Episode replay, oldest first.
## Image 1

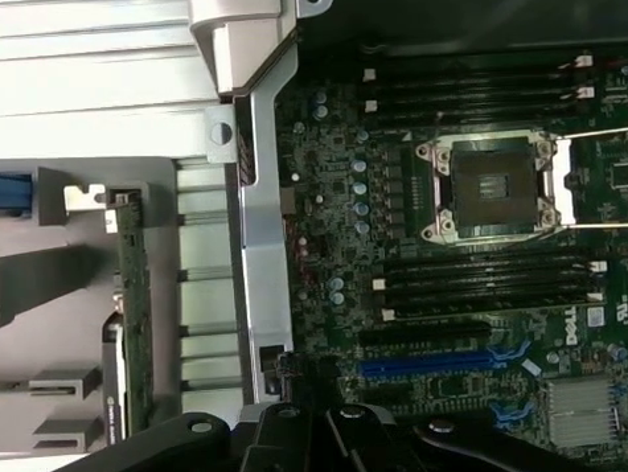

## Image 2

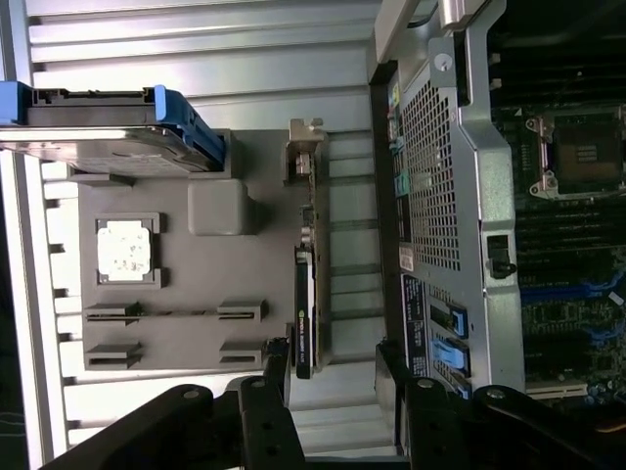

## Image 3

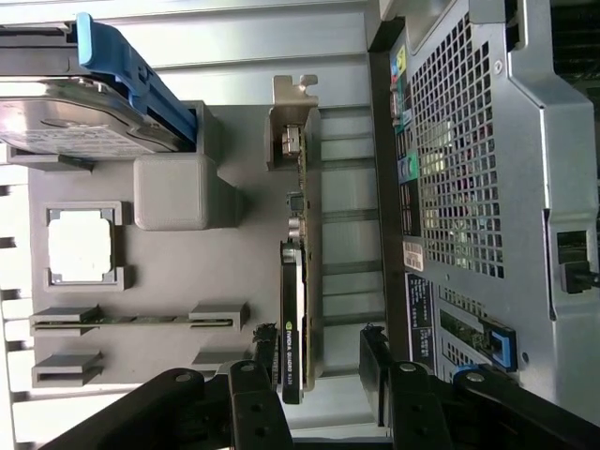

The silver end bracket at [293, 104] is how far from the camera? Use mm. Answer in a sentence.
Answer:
In camera coordinates, the silver end bracket at [293, 104] has a depth of 157 mm.
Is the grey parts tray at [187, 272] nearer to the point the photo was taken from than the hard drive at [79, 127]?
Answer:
No
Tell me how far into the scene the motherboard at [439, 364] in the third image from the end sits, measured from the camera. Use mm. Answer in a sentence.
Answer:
From the lens, the motherboard at [439, 364] in the third image from the end is about 363 mm away.
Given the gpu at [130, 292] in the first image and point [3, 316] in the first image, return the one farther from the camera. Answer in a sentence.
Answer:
Comparing how far the gpu at [130, 292] in the first image and point [3, 316] in the first image are from the camera, the farther is the gpu at [130, 292] in the first image.
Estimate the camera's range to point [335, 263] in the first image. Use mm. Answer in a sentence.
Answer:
Point [335, 263] in the first image appears at a camera distance of 355 mm.
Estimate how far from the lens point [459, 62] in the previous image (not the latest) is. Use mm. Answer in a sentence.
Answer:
The depth of point [459, 62] in the previous image (not the latest) is 190 mm.
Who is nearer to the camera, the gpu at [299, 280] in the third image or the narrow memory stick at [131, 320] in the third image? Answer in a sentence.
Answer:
Comparing how far the gpu at [299, 280] in the third image and the narrow memory stick at [131, 320] in the third image are from the camera, the nearer is the gpu.
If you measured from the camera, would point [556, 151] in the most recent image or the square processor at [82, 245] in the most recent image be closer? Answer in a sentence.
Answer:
Checking point [556, 151] in the most recent image against the square processor at [82, 245] in the most recent image, the one with less depth is point [556, 151] in the most recent image.
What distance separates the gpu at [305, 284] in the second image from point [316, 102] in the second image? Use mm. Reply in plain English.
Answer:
Straight-line distance, the gpu at [305, 284] in the second image to point [316, 102] in the second image: 171 mm.
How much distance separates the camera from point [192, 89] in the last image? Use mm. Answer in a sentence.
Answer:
Point [192, 89] in the last image appears at a camera distance of 281 mm.
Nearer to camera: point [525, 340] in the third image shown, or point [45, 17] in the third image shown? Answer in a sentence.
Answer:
Weighing point [525, 340] in the third image shown against point [45, 17] in the third image shown for camera distance, the nearer is point [525, 340] in the third image shown.
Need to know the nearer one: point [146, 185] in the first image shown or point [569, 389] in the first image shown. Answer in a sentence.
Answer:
Out of point [146, 185] in the first image shown and point [569, 389] in the first image shown, closest to the camera is point [146, 185] in the first image shown.
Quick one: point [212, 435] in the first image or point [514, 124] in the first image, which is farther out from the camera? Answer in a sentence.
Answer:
Between point [514, 124] in the first image and point [212, 435] in the first image, the object deeper in the scene is point [514, 124] in the first image.
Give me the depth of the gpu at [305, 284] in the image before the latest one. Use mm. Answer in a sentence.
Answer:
The range from the camera to the gpu at [305, 284] in the image before the latest one is 262 mm.
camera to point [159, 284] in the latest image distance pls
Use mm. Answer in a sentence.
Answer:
Relative to the camera, point [159, 284] in the latest image sits at a depth of 276 mm.
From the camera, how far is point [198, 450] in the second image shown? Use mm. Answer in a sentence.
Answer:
In camera coordinates, point [198, 450] in the second image shown has a depth of 95 mm.
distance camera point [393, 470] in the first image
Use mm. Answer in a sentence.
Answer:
The distance from the camera to point [393, 470] in the first image is 88 mm.
